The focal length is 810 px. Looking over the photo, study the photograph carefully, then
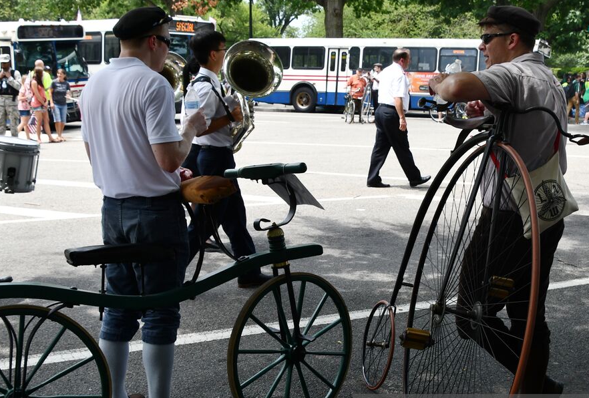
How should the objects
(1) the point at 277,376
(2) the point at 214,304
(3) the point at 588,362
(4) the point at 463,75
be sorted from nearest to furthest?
(4) the point at 463,75 < (1) the point at 277,376 < (3) the point at 588,362 < (2) the point at 214,304

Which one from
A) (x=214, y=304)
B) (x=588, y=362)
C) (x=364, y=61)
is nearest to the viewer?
(x=588, y=362)

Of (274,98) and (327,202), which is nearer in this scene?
(327,202)

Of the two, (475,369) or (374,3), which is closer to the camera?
(475,369)

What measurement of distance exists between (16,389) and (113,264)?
0.67 meters

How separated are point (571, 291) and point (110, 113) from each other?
394cm

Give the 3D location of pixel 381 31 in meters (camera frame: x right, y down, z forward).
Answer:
(5.97, -11.42, 55.51)

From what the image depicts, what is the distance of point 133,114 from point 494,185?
158 cm

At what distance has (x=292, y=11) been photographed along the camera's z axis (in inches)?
1433

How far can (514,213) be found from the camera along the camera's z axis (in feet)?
11.5

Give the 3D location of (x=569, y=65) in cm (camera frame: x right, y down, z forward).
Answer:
(1827, -888, 5313)

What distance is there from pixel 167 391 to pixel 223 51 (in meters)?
3.29

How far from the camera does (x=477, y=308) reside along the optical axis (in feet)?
11.2

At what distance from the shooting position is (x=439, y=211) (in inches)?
142

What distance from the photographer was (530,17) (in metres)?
3.60

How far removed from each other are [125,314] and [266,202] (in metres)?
6.28

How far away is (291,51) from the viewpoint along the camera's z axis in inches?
1342

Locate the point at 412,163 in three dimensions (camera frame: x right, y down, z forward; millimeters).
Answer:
(1623, -483, 11099)

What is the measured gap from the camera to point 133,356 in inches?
188

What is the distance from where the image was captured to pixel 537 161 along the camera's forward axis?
3.46 m

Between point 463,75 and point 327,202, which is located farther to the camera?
point 327,202

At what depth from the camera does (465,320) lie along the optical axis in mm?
3707

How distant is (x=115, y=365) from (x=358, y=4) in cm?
3441
